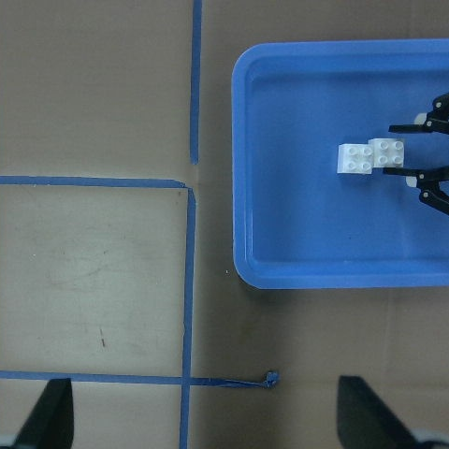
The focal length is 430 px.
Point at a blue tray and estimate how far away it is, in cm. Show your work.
Location: (313, 226)
Edges: (350, 42), (354, 286)
Size in pixels = √((354 − 350)² + (286 − 42)²) = 244 px
Actual size ≈ 26.2 cm
Distance = focal length × actual size / size in pixels = 430 × 26.2 / 244 = 46.2 cm
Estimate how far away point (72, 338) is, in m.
0.526
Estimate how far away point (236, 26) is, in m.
0.485
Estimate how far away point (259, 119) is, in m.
0.493
